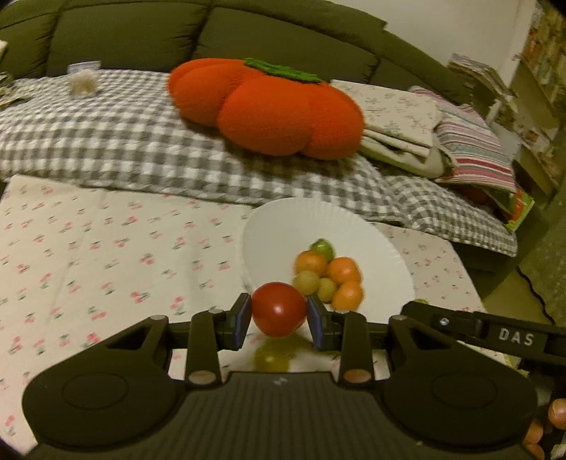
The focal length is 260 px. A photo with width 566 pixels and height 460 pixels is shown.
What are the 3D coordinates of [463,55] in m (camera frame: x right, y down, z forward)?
(0.962, -0.951, 0.861)

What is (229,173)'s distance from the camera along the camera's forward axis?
13.86 inches

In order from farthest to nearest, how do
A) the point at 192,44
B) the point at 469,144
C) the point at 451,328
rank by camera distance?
the point at 192,44
the point at 469,144
the point at 451,328

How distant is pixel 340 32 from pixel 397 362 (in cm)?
92.8

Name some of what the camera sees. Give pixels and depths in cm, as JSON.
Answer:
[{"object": "big orange pumpkin cushion", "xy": [269, 110], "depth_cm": 31.8}, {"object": "grey checked blanket", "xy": [124, 142], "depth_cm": 30.6}, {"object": "cherry-print cloth", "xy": [106, 255], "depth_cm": 24.1}, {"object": "red tomato", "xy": [278, 308], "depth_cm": 15.1}, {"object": "yellow-green fruit", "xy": [271, 357], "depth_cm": 20.3}]

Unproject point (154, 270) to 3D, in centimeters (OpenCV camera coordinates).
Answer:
(-12.9, 3.3, 24.9)

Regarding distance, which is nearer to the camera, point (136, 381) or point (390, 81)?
point (136, 381)

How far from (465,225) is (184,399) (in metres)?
0.661

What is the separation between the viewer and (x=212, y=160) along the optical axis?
34.7 centimetres

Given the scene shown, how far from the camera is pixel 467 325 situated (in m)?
0.115

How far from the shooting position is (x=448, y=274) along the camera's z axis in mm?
392

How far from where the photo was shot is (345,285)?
258 mm

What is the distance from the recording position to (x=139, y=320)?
0.208 m

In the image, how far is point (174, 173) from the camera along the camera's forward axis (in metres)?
0.326

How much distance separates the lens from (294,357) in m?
0.229

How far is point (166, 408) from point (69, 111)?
48.3cm

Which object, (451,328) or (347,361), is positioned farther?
(451,328)

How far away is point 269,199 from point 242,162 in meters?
0.067
